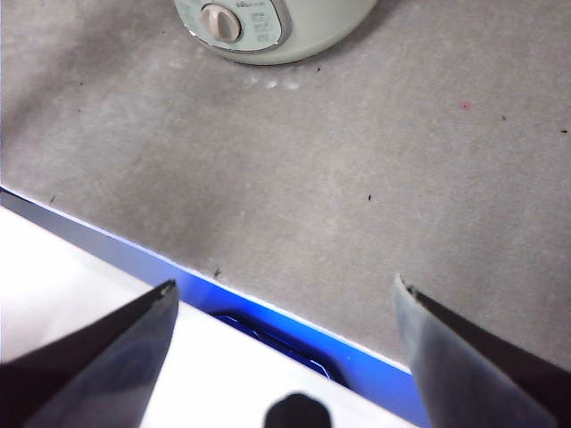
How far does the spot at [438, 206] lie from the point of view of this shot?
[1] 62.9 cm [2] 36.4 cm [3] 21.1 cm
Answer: [2] 36.4 cm
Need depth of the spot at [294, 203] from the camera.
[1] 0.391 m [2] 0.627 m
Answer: [1] 0.391 m
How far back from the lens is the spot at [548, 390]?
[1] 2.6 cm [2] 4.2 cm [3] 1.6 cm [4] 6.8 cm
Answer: [4] 6.8 cm
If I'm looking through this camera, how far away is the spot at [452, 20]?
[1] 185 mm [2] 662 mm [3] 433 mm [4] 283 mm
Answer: [3] 433 mm
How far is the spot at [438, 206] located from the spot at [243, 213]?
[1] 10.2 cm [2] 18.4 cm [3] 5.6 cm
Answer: [2] 18.4 cm
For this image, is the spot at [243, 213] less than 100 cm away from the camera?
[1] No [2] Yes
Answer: [2] Yes
